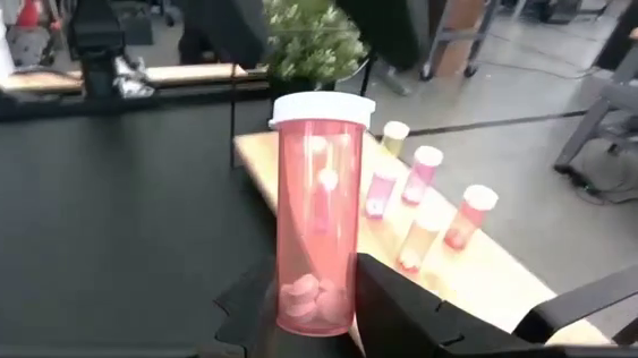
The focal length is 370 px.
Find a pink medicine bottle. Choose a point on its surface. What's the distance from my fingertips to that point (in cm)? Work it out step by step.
Where the fingertips would meet: at (312, 267), depth ≈ 10.9 cm
Pink medicine bottle: at (322, 119), depth ≈ 9.6 cm
Forward = object depth − fingertip depth = 9.6 − 10.9 = -1.3 cm
Right of the fingertips ≈ 0.1 cm
Down from the fingertips ≈ -4.1 cm
Straight-line distance = √(forward² + right² + down²) = √((-1.3)² + 0.1² + (-4.1)²) = 4.3 cm
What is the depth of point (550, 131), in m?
2.706
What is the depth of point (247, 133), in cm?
59.6
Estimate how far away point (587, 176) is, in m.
2.199
